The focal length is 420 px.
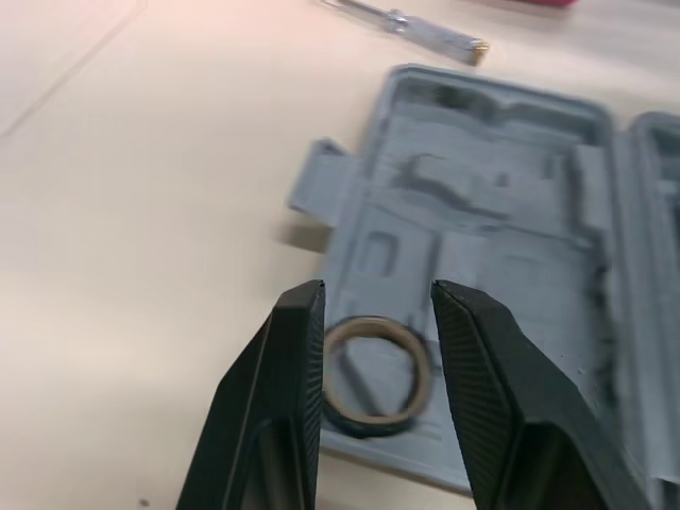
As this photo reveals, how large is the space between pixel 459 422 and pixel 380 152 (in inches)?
5.96

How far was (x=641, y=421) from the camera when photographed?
140 millimetres

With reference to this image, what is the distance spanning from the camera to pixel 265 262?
17.5 cm

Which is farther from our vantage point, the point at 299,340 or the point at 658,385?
the point at 658,385

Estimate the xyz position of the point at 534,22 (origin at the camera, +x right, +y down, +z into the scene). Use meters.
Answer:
(0.132, -0.168, 0.296)

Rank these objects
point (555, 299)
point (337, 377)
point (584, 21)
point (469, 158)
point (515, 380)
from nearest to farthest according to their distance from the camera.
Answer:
point (515, 380) → point (337, 377) → point (555, 299) → point (469, 158) → point (584, 21)

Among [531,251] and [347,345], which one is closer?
[347,345]

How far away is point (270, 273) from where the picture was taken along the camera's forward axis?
0.566 ft

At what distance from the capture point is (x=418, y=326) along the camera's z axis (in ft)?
0.520

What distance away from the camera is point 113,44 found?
0.851 feet

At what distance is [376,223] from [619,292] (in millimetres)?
103

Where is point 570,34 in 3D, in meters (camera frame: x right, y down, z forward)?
(0.154, -0.156, 0.291)

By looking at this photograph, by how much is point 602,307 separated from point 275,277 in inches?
5.23

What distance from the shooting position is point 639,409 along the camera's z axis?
0.468ft

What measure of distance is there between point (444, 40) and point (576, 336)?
20.3 cm

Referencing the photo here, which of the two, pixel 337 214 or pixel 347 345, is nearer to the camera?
pixel 347 345

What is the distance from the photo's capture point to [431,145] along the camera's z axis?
0.216m

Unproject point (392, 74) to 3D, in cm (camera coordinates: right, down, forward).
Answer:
(2.3, -10.0, 22.8)

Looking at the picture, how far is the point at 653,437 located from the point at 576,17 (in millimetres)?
296

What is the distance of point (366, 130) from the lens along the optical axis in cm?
22.2

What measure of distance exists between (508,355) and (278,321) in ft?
0.129

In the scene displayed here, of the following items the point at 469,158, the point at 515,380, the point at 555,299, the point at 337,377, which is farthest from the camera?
the point at 469,158

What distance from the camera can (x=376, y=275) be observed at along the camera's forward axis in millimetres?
170
